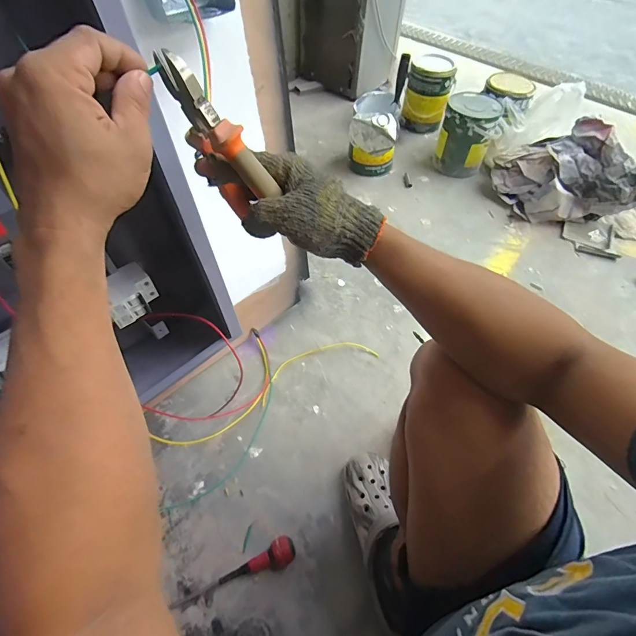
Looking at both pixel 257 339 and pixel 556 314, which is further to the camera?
pixel 257 339

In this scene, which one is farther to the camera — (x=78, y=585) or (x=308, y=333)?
(x=308, y=333)

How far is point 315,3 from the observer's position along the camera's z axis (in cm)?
143.3

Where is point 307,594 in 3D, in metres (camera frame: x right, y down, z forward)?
(-0.017, 0.438, 0.587)

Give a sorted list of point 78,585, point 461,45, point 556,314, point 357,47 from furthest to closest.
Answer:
point 461,45 > point 357,47 > point 556,314 > point 78,585

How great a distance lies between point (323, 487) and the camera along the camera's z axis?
0.686 meters

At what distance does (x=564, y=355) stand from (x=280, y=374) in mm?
589

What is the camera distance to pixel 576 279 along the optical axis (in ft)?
3.305

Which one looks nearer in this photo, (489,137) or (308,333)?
(308,333)

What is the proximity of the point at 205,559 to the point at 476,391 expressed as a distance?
0.536 m

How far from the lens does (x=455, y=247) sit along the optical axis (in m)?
1.082

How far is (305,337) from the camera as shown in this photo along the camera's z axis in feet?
2.888

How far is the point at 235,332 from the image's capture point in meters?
0.596

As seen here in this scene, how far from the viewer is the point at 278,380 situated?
31.47 inches

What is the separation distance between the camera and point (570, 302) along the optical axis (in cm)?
98.0

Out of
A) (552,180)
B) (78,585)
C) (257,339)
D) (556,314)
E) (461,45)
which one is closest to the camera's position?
(78,585)

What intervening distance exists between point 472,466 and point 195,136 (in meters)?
0.387

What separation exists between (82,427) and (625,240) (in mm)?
1413

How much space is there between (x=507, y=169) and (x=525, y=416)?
1.053m

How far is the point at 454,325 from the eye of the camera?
335 millimetres

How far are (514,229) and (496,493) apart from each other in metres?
0.978

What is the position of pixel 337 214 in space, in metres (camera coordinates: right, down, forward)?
(0.016, -0.087, 0.310)

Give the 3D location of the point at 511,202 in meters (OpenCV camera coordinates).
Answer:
(0.607, -0.362, 1.160)
